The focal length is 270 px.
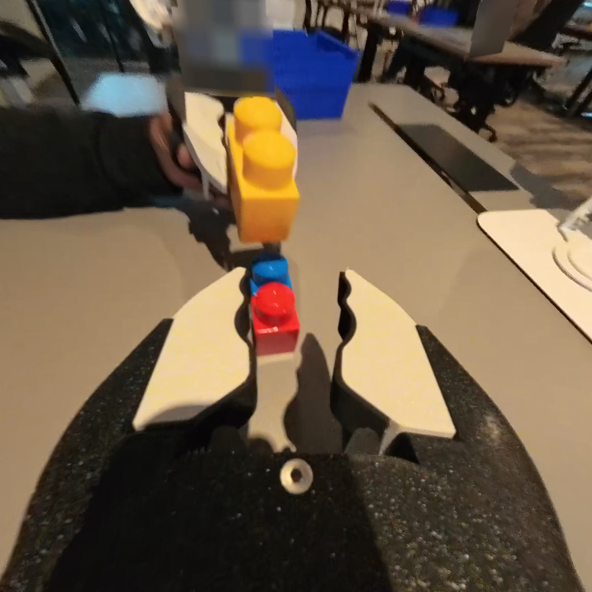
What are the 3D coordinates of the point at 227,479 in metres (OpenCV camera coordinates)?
(-0.012, 0.033, 0.049)

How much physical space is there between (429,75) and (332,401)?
17.897 ft

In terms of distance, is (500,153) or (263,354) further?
(500,153)

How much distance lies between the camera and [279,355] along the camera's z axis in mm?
213

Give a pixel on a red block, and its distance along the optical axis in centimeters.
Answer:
(275, 325), 18.3 centimeters

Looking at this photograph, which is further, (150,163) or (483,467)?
(150,163)

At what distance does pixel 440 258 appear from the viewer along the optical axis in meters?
0.297

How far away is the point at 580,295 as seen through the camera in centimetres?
27.3

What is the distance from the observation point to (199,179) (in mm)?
256

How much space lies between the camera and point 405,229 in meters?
0.326

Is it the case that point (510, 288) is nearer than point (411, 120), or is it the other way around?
point (510, 288)

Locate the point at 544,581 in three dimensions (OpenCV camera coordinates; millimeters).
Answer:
(38, 43, 42)

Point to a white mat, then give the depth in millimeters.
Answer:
(545,262), 301 millimeters

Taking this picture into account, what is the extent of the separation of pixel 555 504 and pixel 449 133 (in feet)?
1.988

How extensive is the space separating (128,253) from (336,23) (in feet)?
19.817

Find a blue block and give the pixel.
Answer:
[270,273]

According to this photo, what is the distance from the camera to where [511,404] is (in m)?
0.203

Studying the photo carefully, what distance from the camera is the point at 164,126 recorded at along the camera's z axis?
22.8 centimetres

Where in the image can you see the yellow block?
[262, 183]

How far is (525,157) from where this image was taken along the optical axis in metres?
2.463
